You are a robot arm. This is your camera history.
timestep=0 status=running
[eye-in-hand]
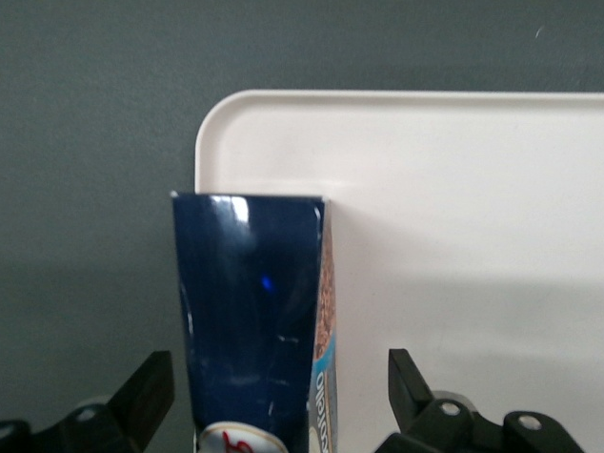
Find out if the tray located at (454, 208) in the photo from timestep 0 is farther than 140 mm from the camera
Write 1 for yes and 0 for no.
1

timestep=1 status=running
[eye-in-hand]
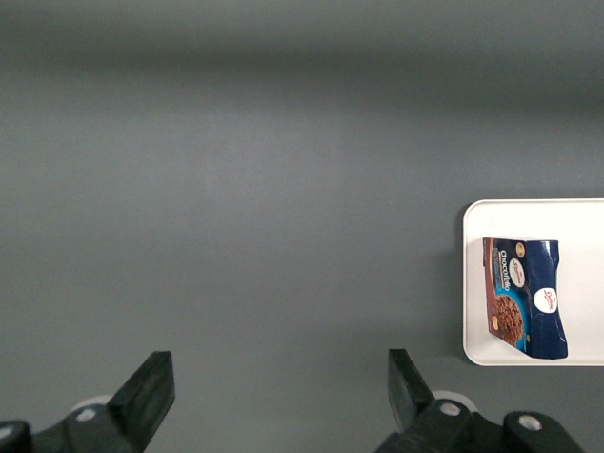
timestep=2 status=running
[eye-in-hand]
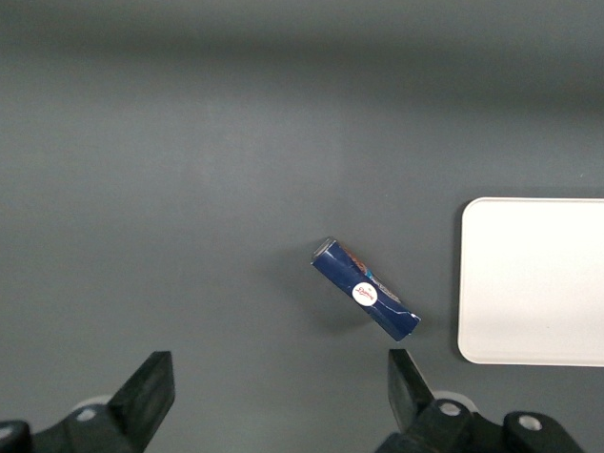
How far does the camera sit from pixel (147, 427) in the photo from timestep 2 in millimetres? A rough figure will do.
About 126 mm.

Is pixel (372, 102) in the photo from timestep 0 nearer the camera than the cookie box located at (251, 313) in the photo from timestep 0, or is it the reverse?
The cookie box located at (251, 313) in the photo from timestep 0, it seems.

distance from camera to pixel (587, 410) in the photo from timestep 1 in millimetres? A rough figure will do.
I'd say 478 mm.

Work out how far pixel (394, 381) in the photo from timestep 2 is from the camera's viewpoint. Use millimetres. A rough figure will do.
That's 135 mm.

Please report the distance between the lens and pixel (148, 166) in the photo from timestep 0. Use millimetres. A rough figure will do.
Looks like 200 mm.

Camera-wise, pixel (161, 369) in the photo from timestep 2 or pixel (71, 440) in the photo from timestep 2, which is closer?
Pixel (71, 440) in the photo from timestep 2, it seems.

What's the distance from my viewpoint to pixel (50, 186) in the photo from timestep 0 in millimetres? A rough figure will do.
It's 204 mm away.

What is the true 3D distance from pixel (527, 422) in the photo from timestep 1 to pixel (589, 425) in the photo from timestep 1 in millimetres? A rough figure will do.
Looks like 549 mm.

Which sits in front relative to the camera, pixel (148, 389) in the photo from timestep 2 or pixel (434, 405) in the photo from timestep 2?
Pixel (434, 405) in the photo from timestep 2 is the nearer one.

